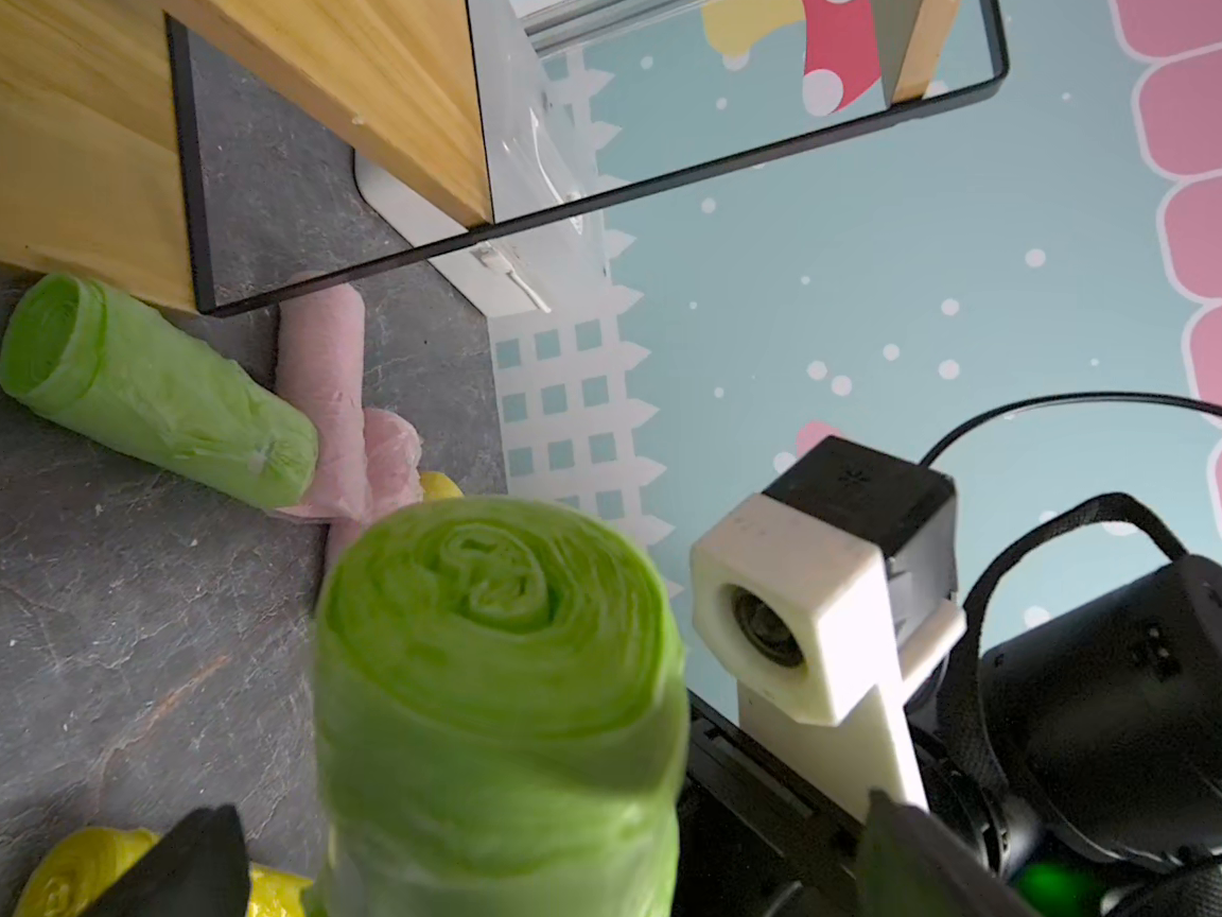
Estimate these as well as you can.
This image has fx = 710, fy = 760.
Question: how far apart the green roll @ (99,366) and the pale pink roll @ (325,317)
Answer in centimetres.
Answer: approx. 16.3 centimeters

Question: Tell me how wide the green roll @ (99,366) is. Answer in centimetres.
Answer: approx. 5.2 centimeters

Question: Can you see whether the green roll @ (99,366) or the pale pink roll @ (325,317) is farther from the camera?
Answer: the pale pink roll

